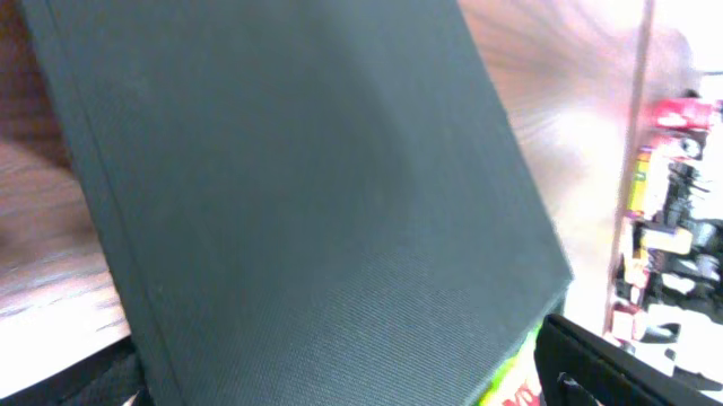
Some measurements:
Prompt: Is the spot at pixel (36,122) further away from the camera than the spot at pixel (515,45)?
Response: No

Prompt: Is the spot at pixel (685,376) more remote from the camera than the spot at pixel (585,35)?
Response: Yes

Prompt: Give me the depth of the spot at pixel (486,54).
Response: Roughly 0.259 m

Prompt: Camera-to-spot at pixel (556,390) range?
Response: Roughly 0.084 m

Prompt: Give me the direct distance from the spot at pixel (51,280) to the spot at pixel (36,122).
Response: Roughly 0.045 m

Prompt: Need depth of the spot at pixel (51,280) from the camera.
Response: Roughly 0.106 m

